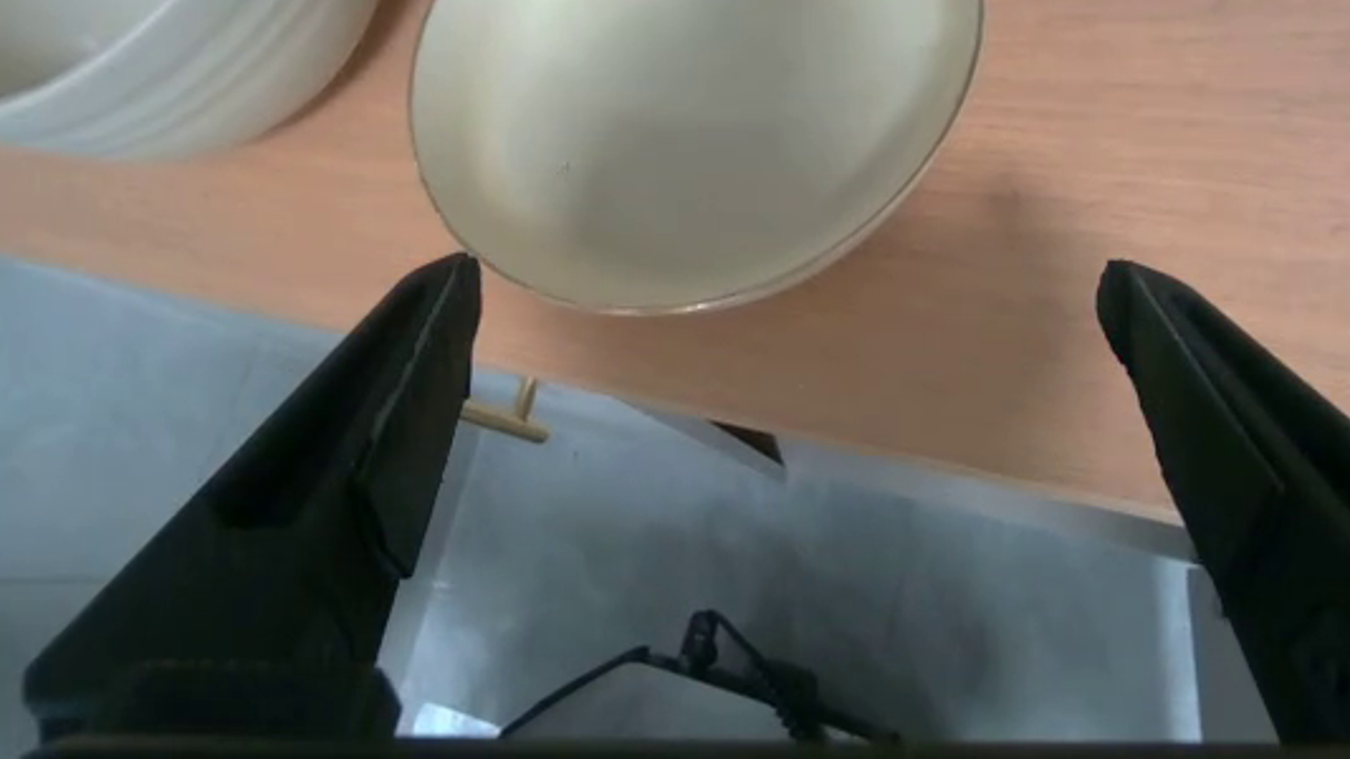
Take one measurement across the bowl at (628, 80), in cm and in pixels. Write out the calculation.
Physical size ≈ 14.1 cm
Edges: (413, 80), (966, 80)
Apparent size = 966 - 413 = 553 px
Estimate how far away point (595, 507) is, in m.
1.019
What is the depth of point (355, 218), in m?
0.249
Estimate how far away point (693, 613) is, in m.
0.949
